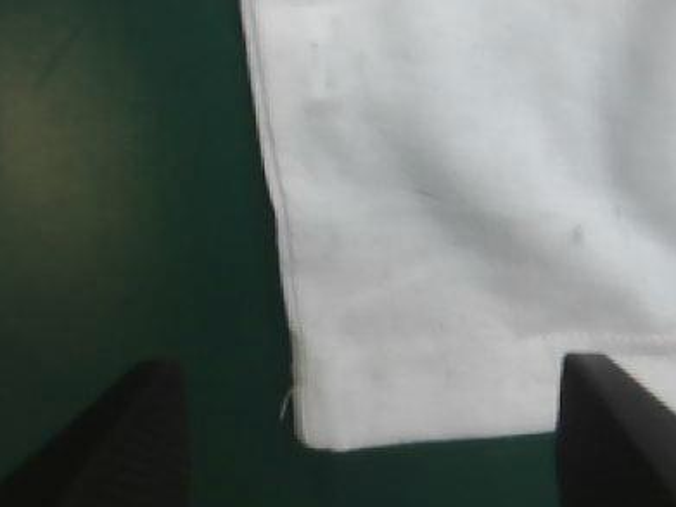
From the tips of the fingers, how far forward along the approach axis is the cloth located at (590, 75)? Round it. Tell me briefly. Around 3 inches to go.
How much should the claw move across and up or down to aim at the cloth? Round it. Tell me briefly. 2 inches right and 1 inch up, roughly.
